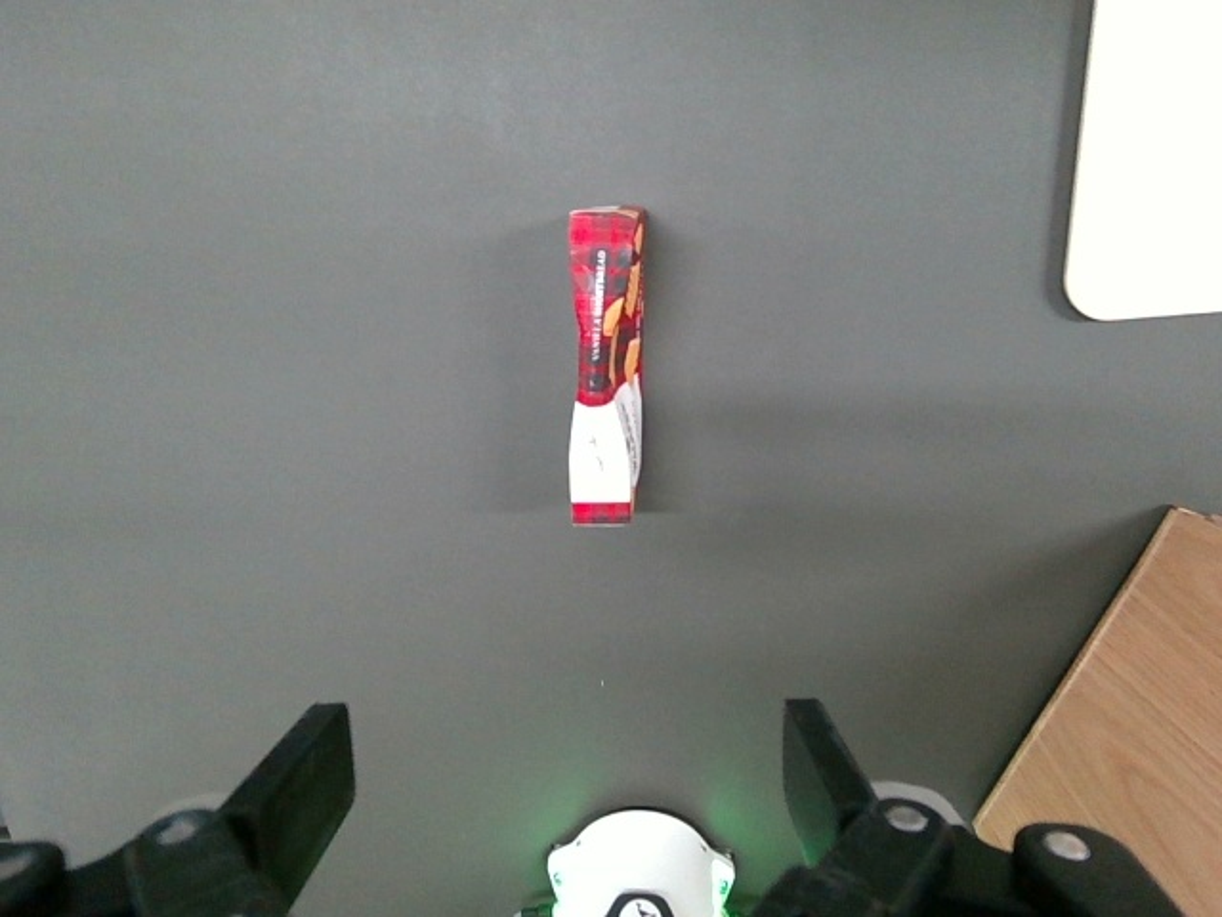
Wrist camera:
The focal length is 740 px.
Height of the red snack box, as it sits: 10.0 cm
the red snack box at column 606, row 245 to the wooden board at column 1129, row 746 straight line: 52.4 cm
